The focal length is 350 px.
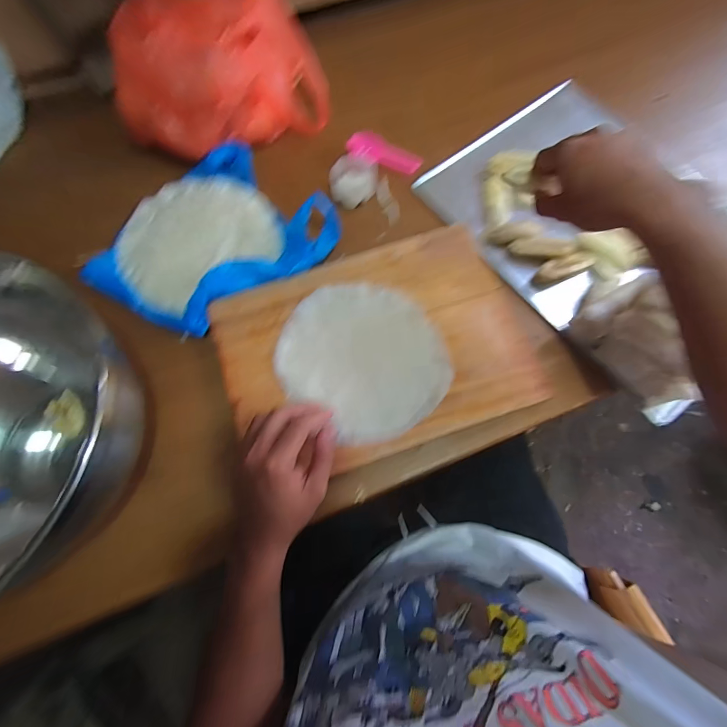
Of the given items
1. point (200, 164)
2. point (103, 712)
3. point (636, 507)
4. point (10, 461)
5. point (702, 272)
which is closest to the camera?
point (702, 272)

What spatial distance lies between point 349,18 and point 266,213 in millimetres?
461

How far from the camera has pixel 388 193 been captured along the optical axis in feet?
1.695

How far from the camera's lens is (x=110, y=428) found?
275mm

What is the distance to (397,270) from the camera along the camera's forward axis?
0.447m

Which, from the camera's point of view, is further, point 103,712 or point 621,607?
point 103,712

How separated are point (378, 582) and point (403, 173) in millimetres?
557

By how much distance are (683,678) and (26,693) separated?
44.97 inches

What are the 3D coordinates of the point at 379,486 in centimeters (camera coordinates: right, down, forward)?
(1.8, 14.2, 40.4)

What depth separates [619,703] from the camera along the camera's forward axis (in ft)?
0.677

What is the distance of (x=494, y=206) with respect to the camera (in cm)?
49.9

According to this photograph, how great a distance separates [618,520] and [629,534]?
4.4 cm

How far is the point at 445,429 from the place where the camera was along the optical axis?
396 mm

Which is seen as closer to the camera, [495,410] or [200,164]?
[495,410]

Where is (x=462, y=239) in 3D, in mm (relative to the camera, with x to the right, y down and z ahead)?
(131, -163, 461)

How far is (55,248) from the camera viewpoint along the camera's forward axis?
0.471 m

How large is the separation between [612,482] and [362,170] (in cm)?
117.4

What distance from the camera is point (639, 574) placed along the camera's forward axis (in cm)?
100.3

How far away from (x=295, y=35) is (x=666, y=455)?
1.433 metres

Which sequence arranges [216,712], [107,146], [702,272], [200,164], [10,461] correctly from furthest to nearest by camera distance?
[107,146], [200,164], [10,461], [216,712], [702,272]

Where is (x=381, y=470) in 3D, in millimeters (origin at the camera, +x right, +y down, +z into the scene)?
(21, 125, 409)

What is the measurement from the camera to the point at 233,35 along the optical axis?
403 millimetres

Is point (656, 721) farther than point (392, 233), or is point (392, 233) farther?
point (392, 233)
